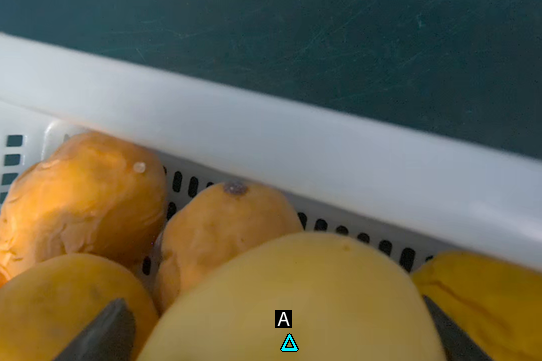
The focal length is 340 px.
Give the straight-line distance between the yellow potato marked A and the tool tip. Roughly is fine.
0.03 m
